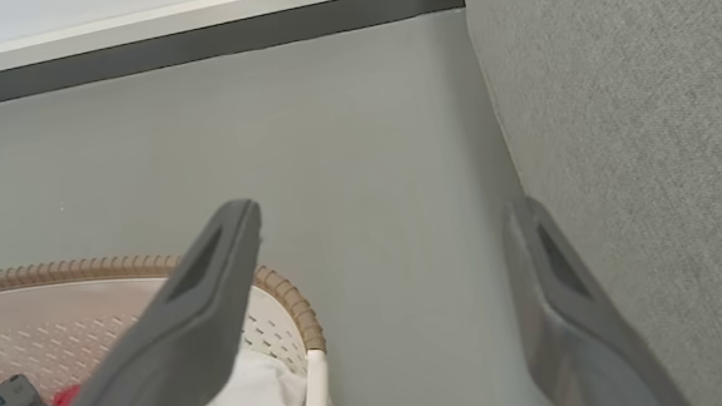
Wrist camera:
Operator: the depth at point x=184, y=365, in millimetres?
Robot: 81 millimetres
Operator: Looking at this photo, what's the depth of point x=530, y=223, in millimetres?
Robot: 98 millimetres
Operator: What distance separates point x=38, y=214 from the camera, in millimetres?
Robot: 576 millimetres
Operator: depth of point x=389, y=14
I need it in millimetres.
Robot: 605 millimetres
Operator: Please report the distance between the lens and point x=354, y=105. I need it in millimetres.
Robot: 580 millimetres
